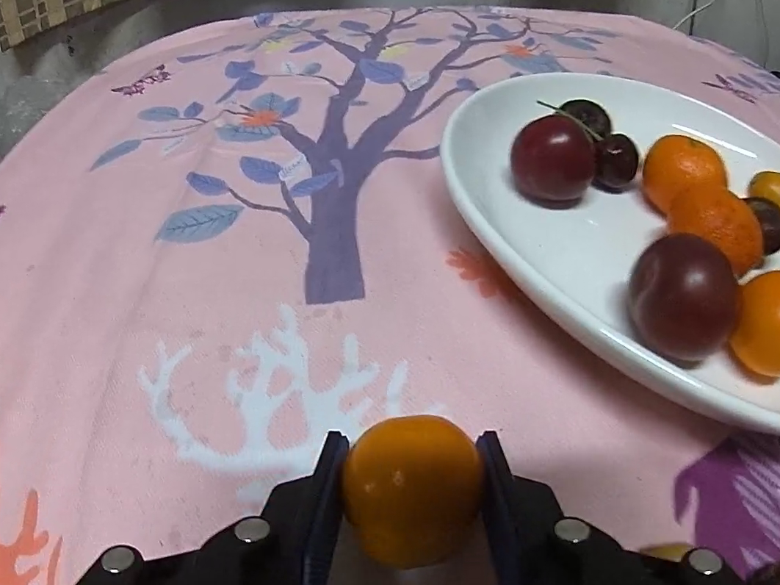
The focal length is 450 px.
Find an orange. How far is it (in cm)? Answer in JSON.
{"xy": [414, 472], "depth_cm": 9.5}
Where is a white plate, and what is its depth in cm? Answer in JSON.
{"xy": [573, 256], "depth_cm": 17.2}
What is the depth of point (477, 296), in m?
0.163
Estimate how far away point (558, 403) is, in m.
0.136
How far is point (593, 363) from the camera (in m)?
0.144
